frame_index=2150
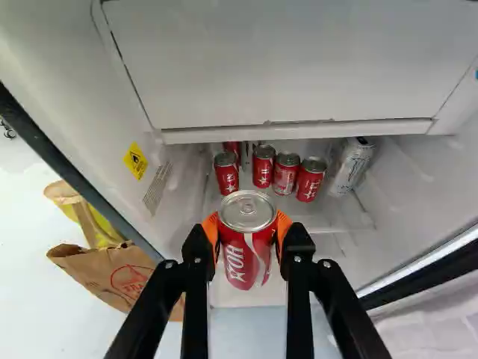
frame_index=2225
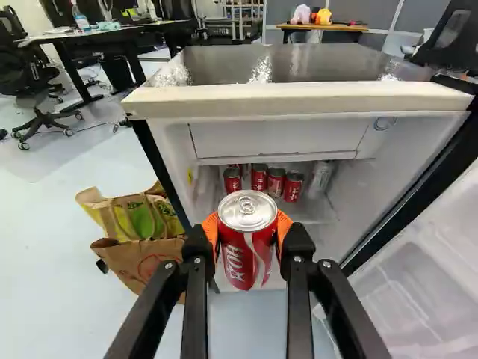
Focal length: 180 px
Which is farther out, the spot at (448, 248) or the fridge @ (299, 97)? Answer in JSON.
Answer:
{"result": "spot at (448, 248)"}
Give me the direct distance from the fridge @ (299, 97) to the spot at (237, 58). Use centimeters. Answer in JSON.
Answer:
{"result_cm": 22.7}
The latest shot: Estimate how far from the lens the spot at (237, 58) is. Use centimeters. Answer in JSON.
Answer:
{"result_cm": 35.3}
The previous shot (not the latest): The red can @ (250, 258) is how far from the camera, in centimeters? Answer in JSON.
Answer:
{"result_cm": 17.2}
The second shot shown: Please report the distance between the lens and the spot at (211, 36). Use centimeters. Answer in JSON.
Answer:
{"result_cm": 469.8}
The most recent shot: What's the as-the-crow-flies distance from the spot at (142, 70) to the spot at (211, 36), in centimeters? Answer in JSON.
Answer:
{"result_cm": 417.9}
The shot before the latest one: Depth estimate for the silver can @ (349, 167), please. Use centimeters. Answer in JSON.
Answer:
{"result_cm": 37.5}
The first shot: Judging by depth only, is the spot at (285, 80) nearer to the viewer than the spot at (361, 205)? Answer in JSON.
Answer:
{"result": true}
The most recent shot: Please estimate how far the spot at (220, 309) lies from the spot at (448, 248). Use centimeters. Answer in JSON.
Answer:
{"result_cm": 75.6}
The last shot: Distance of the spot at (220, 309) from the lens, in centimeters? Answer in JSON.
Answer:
{"result_cm": 73.6}
